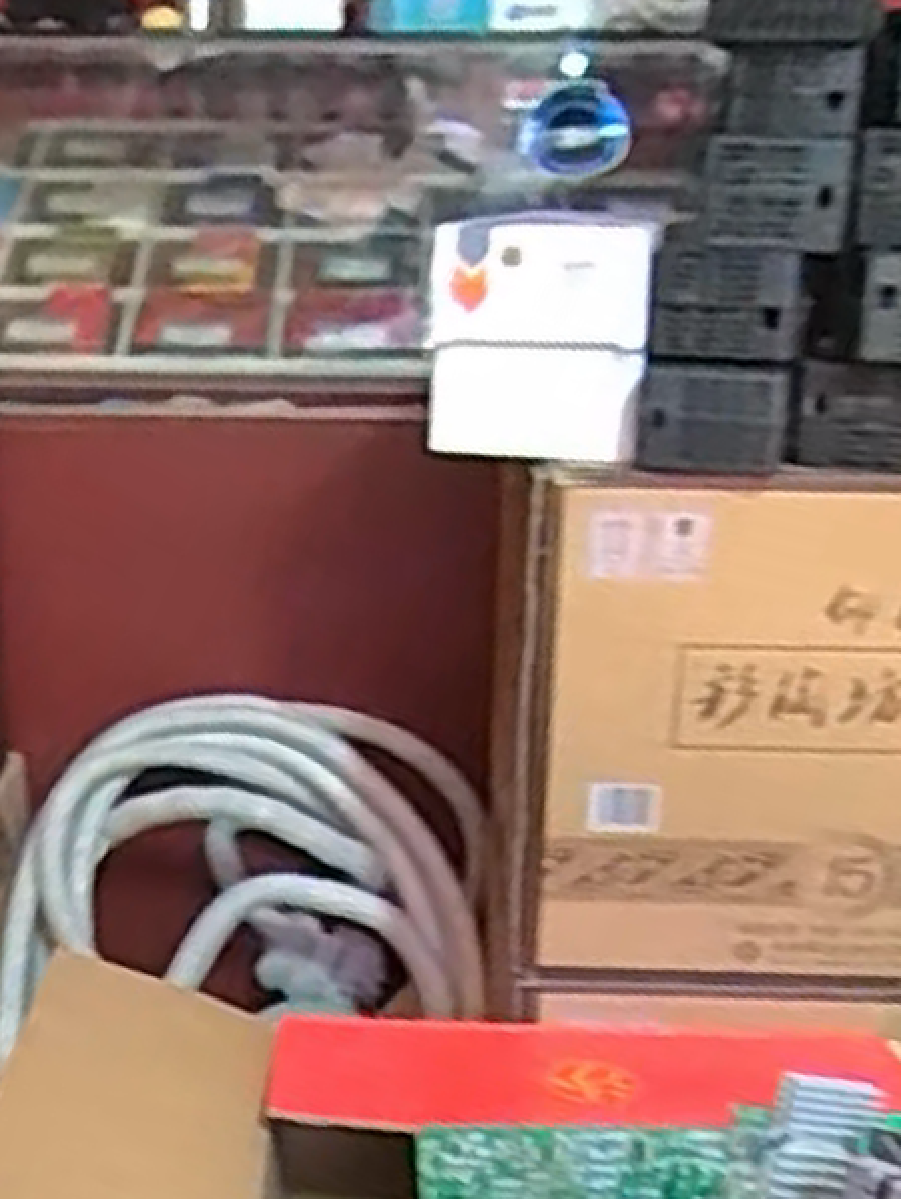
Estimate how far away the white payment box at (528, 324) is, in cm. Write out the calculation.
Endpoints: (543, 213), (543, 464)
True size ≈ 14.2 cm
Apparent size = 464 − 213 = 251 px
Focal length ≈ 1610 px
Distance from the camera = focal length × true size / apparent size = 1610 × 14.2 / 251 = 91.1 cm
